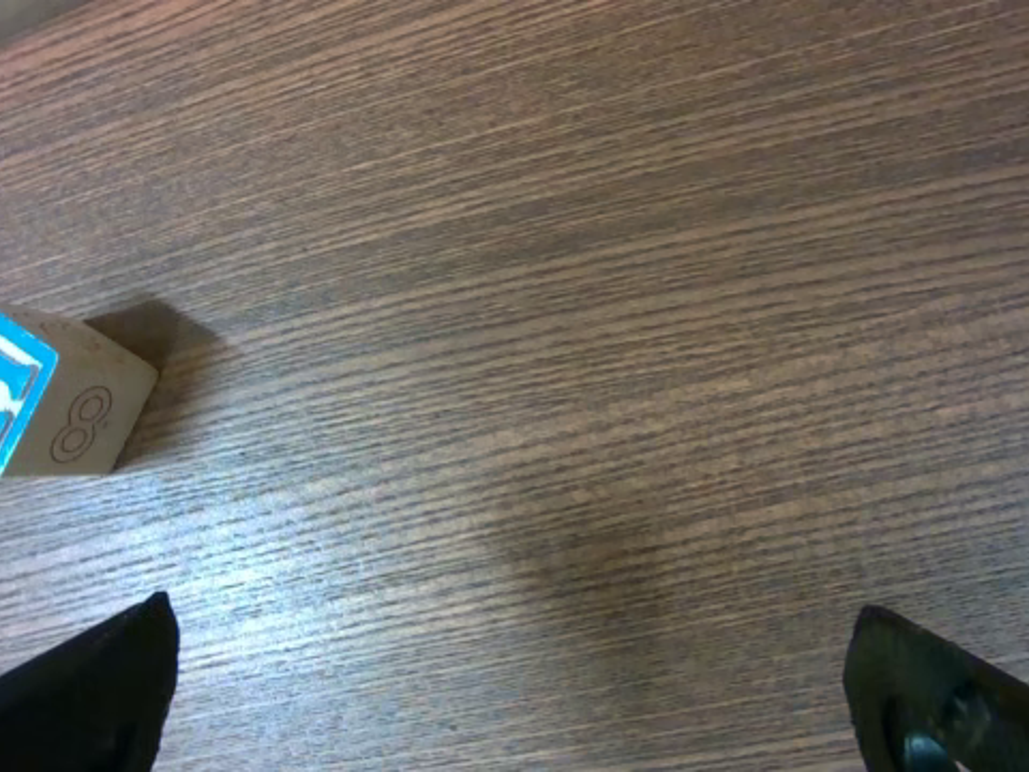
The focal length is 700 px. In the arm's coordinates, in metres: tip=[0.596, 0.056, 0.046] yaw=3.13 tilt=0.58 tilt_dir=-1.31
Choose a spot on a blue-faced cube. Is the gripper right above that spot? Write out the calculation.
Blue-faced cube: at (31, 393)
Where the gripper would land: (556, 581)
Offset right in the image ≈ -0.104 m
Offset up in the image ≈ 0.038 m
Image right, in the arm's axes = (cos(yaw), sin(yaw)) = (cos(3.13), sin(3.13)) = (-1.000, 0.012)
Image up, in the arm's axes = (-sin(yaw), cos(yaw)) = (-0.012, -1.000)
Move = offset right * image right + offset up * image up = -0.104 * (-1.000, 0.012) + 0.038 * (-0.012, -1.000) = (0.104, -0.039) m
Goal = tip + move = (0.596, 0.056) + (0.104, -0.039) = (0.700, 0.017) m
Distance to move = sqrt(0.104^2 + (-0.039)^2) = 0.111 m
Lined up (within 0.02 m)? 0.111 >= 0.02, so no
